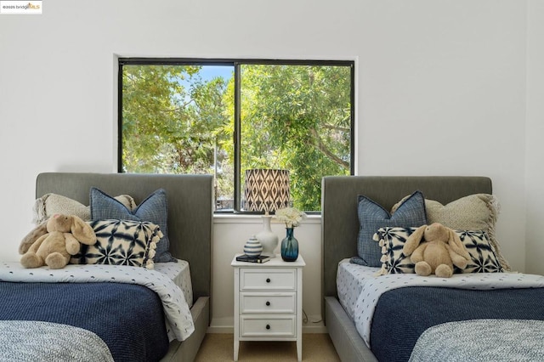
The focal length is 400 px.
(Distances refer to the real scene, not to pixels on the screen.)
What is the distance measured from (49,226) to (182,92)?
142 cm

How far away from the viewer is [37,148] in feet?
9.67

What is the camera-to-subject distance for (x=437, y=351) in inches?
49.5

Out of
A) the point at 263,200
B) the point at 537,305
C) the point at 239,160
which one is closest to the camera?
the point at 537,305

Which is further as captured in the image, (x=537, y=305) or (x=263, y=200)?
(x=263, y=200)

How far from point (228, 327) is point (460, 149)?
2143 mm

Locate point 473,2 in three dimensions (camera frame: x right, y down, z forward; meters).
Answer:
(1.48, -1.32, 2.98)

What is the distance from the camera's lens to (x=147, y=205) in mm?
2598

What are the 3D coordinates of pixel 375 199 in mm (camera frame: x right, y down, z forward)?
(719, 127, 2818)

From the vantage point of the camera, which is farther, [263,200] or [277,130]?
[277,130]

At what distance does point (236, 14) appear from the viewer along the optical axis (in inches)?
117

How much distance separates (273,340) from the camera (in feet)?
8.12

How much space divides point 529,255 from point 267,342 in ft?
6.61

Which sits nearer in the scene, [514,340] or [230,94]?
[514,340]

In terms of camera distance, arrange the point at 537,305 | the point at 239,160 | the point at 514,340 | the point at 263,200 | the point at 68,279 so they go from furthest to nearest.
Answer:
the point at 239,160 → the point at 263,200 → the point at 68,279 → the point at 537,305 → the point at 514,340

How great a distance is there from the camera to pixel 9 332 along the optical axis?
1168mm

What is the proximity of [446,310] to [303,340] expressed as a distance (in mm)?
1459

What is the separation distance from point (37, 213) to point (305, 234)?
1.80 m

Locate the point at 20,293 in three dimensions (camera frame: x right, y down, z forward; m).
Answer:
(-1.03, 0.46, 1.67)

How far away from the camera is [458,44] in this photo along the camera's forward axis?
299 cm

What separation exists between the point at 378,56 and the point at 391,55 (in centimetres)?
9

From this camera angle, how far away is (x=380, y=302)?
190 centimetres

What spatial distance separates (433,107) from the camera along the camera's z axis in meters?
2.99
